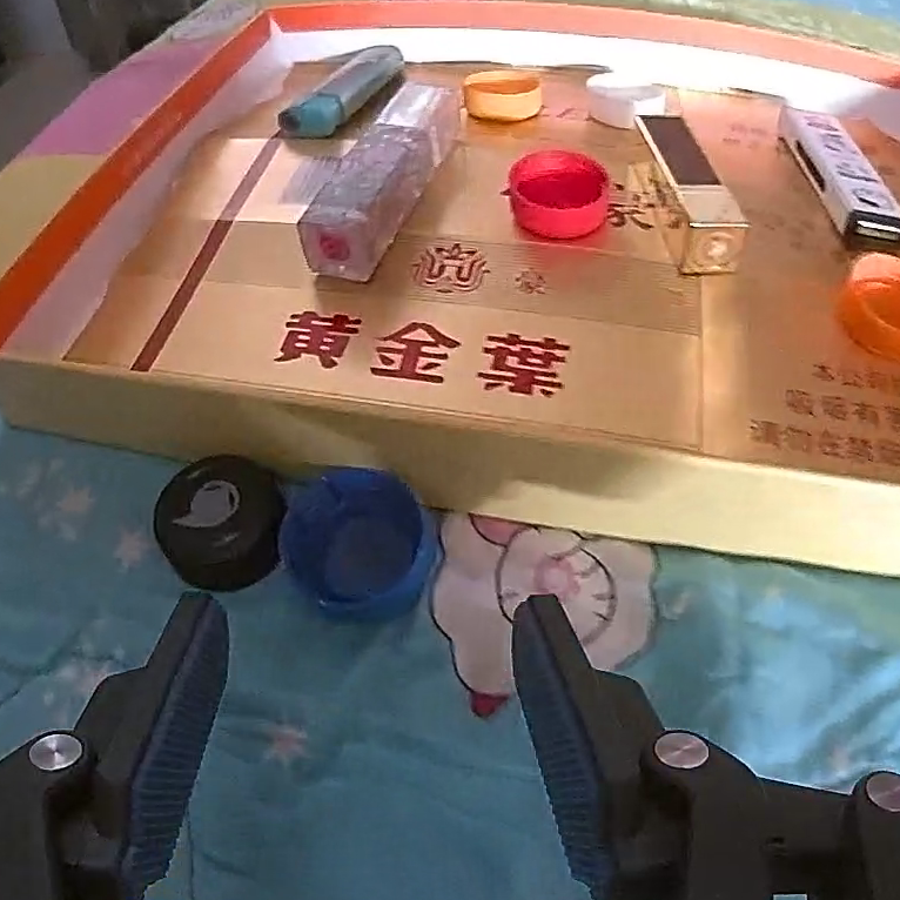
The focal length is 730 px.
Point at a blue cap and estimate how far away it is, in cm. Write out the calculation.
Pixel: (360, 543)
Endpoints: (312, 482), (407, 609)
Size in the image = √((407 - 312)² + (609 - 482)²) = 159 px
Actual size ≈ 3.3 cm
Distance = focal length · actual size / size in the image = 730 · 3.3 / 159 = 15.2 cm
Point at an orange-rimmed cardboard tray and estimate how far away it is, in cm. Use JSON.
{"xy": [581, 384], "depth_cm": 17.1}
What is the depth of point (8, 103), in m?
2.10
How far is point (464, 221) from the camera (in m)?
0.21
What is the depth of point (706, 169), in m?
0.19
